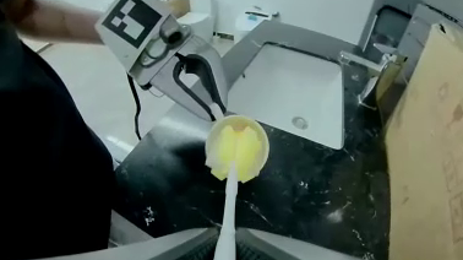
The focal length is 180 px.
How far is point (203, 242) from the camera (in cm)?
9.1
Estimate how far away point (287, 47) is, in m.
0.644
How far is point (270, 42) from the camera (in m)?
0.659
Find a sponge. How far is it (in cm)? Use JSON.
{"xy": [237, 150], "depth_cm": 18.1}
